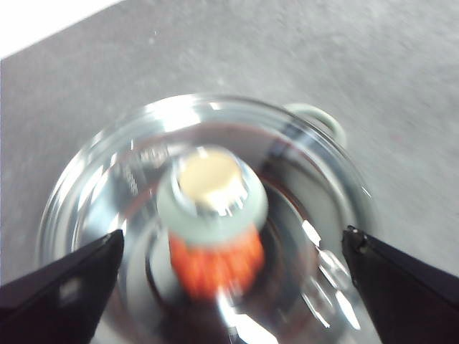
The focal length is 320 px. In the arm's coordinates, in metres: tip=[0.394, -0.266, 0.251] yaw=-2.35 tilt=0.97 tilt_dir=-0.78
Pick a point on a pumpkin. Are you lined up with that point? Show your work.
Pumpkin: pixel (216, 261)
Spot straight below the gripper: (235, 325)
Offset right in the picture ≈ -0.015 m
Offset up in the picture ≈ 0.037 m
Picture right, in the arm's axes = (cos(yaw), sin(yaw)) = (cos(-2.35), sin(-2.35)) = (-0.703, -0.711)
Picture up, in the arm's axes = (-sin(yaw), cos(yaw)) = (0.711, -0.703)
Move = offset right × picture right + offset up × picture up = -0.015 × (-0.703, -0.711) + 0.037 × (0.711, -0.703) = (0.037, -0.015) m
New position = tip + move = (0.394, -0.266) + (0.037, -0.015) = (0.431, -0.281) m
Length of the move = √(0.037² + (-0.015)²) = 0.040 m
Lined up (within 0.02 m)? 0.040 ≥ 0.02, so no
